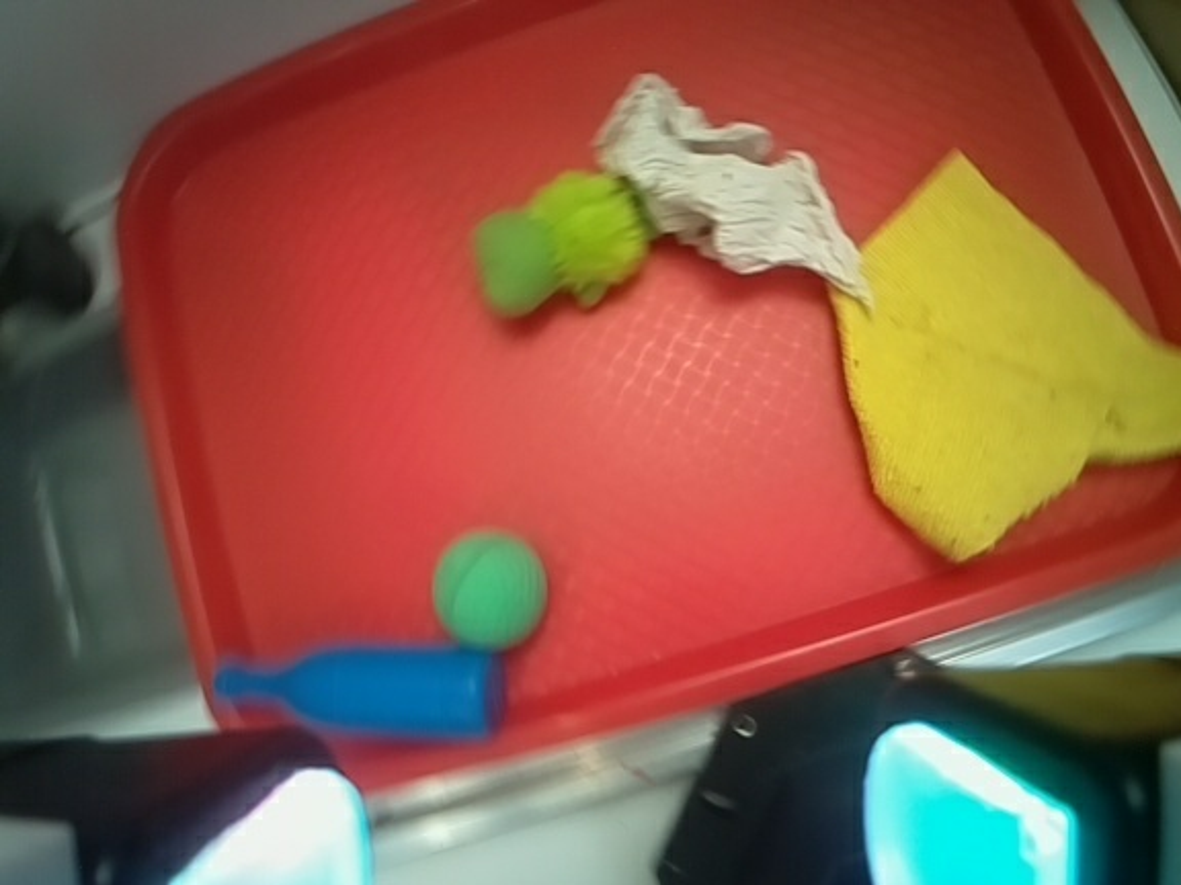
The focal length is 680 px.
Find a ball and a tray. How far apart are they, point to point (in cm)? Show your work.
Ball: pixel (489, 582), depth ~ 22.7 cm
Tray: pixel (343, 410), depth ~ 27.1 cm
Gap across the image ~ 9.3 cm
Depth gap = 27.1 - 22.7 = 4.4 cm
Straight-line distance = sqrt(gap across the image**2 + depth gap**2) = sqrt(9.3**2 + 4.4**2) = 10.3 cm
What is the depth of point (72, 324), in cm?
28.7
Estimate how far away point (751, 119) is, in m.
0.267
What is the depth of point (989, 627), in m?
0.245
